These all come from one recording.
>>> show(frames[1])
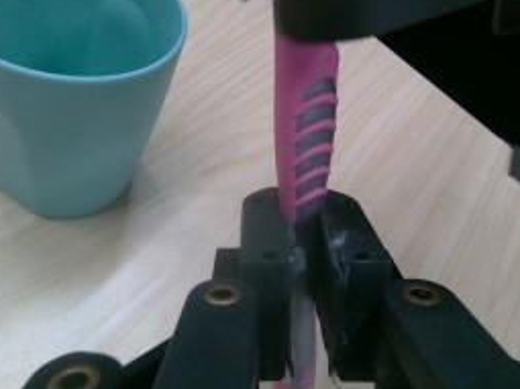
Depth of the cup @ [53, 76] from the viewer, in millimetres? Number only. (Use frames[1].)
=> 133
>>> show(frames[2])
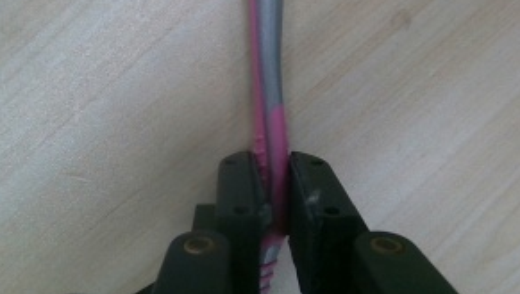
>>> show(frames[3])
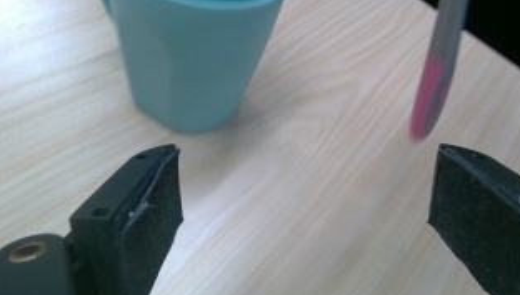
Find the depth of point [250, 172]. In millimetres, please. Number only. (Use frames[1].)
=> 276
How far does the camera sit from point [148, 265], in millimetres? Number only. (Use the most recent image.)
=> 76
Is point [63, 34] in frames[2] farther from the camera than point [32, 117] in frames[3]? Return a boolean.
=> false
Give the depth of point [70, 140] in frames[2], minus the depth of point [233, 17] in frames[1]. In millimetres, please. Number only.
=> -256
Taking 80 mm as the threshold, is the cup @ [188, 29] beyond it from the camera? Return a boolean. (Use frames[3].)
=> true
